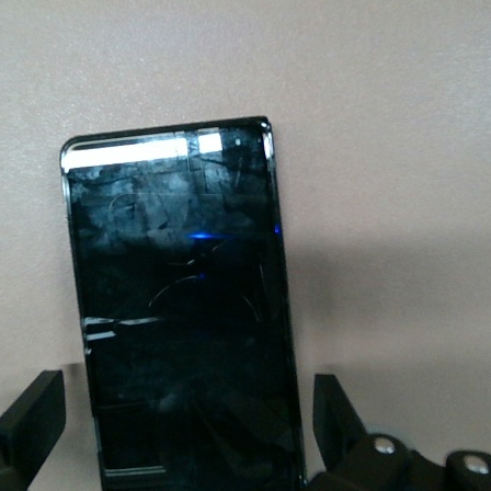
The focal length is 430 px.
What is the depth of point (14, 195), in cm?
15.2
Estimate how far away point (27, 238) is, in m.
0.15
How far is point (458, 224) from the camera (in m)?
0.16
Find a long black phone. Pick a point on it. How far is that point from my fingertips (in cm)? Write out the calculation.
Where the fingertips would meet: at (192, 384), depth ≈ 16.4 cm
Long black phone: at (180, 306), depth ≈ 14.5 cm
Ahead = object depth − fingertip depth = 14.5 − 16.4 = -1.9 cm
Right of the fingertips ≈ -0.3 cm
Down from the fingertips ≈ -3.4 cm
Total distance = √(ahead² + right² + down²) = √((-1.9)² + (-0.3)² + (-3.4)²) = 3.9 cm
